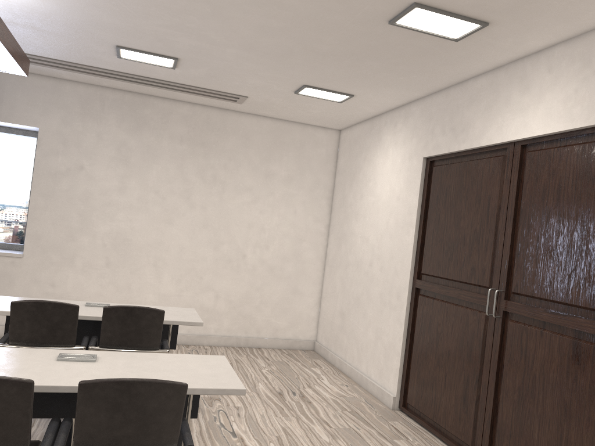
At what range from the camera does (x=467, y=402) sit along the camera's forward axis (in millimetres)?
3854

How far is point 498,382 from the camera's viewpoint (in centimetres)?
359

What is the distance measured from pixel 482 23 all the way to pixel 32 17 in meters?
3.30

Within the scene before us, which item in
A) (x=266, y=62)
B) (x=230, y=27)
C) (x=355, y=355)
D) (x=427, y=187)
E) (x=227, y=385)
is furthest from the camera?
(x=355, y=355)

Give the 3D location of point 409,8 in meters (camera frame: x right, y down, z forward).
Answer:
(0.66, -1.28, 3.06)

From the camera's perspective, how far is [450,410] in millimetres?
4031

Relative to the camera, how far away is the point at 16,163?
6.07 meters

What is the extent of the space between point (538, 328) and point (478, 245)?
0.84 m

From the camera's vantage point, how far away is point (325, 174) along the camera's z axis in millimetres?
6796

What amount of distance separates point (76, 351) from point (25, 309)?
661mm

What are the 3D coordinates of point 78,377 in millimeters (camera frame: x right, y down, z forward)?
(-948, 668, 2226)

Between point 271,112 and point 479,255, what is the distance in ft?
10.9

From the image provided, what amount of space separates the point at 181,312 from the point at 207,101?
2957mm

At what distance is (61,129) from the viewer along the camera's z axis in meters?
5.82

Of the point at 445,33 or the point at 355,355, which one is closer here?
the point at 445,33

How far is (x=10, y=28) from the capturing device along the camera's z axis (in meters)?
4.29

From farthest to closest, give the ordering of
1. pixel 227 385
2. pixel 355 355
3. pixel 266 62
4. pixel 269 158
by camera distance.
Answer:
1. pixel 269 158
2. pixel 355 355
3. pixel 266 62
4. pixel 227 385

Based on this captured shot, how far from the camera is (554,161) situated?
10.9 ft

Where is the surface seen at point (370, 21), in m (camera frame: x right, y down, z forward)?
(0.47, -1.31, 3.33)

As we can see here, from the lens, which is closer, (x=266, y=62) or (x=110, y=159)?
(x=266, y=62)

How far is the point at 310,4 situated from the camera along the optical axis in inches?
126

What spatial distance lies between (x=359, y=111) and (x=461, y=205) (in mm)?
1970

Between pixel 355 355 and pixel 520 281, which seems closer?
pixel 520 281
